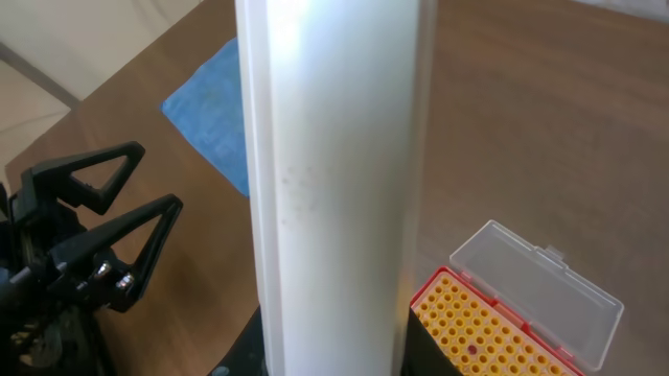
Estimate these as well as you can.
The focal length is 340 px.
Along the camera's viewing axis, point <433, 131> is 17 in out.
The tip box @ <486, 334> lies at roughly 3 in from the camera.
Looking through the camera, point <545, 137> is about 15 in away.
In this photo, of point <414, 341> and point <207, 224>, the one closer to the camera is point <414, 341>.
